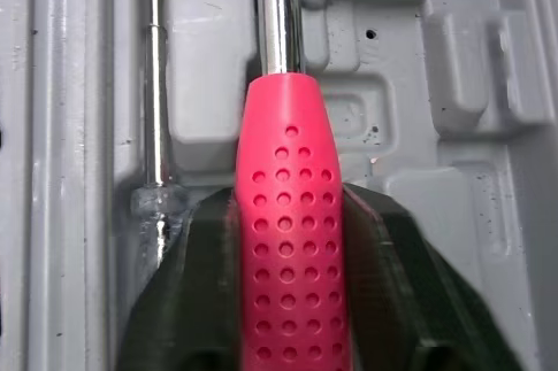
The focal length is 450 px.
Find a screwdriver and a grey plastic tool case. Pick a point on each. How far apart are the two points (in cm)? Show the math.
Screwdriver: pixel (295, 353), depth ≈ 8.4 cm
Grey plastic tool case: pixel (441, 38), depth ≈ 10.9 cm
Offset in the image plane ≈ 7.7 cm
Depth offset = 10.9 - 8.4 = 2.5 cm
Distance = sqrt(offset in the image plane^2 + depth offset^2) = sqrt(7.7^2 + 2.5^2) = 8.1 cm
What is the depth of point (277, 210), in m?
0.088
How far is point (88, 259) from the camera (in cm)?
9.0
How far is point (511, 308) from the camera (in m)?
0.105
